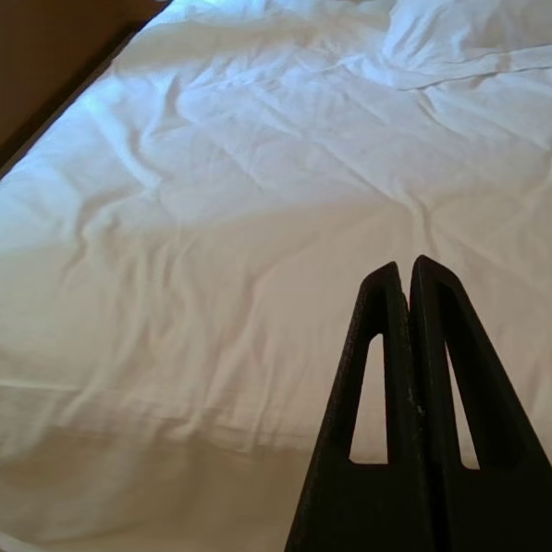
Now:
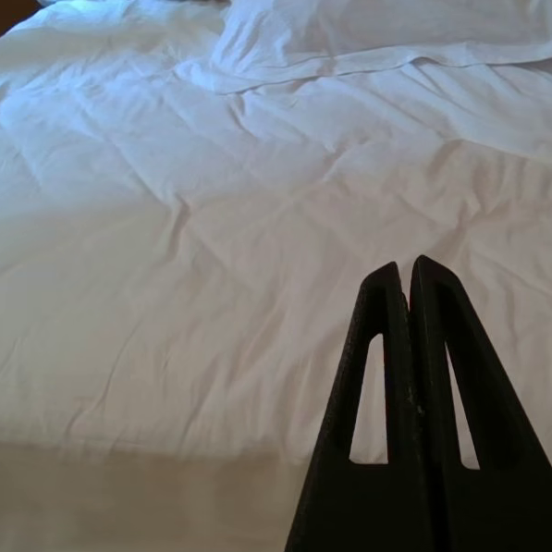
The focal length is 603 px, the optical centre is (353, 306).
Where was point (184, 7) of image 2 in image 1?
[323, 2]
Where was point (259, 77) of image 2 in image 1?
[437, 72]
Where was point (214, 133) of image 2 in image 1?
[418, 129]
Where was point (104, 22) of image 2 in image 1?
[245, 16]
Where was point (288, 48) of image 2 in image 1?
[465, 43]
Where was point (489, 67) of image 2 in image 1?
out of view
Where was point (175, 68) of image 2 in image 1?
[343, 64]
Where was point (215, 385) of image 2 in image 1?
[543, 389]
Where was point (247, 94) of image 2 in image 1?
[429, 90]
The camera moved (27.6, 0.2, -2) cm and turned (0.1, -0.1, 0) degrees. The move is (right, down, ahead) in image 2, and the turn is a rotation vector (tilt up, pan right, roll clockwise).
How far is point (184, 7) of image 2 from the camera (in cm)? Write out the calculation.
Match in image 1: (323, 2)
Lens distortion: small
Without the rotation = (323, 2) rotated by (-0.1, 0.1, 0) degrees = (324, 3)
Shift in x = 324 - 184 = 140 px
Pixels from centre = 324 - 353 = -29 px
Depth = (focal length · move right - pixels from centre · move ahead) / shift = (603 · 27.6 - (-29) · (-2)) / 140 = (16642.8 - 58) / 140 = 16584.8 / 140 = 118.5 cm
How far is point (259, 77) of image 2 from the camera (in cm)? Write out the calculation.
Match in image 1: (437, 72)
Lens distortion: small
Without the rotation = (437, 72) rotated by (-0.1, 0.1, 0) degrees = (438, 73)
Shift in x = 438 - 259 = 179 px
Pixels from centre = 438 - 353 = 85 px
Depth = (focal length · move right - pixels from centre · move ahead) / shift = (603 · 27.6 - 85 · (-2)) / 179 = (16642.8 - (-170)) / 179 = 16812.8 / 179 = 93.9 cm
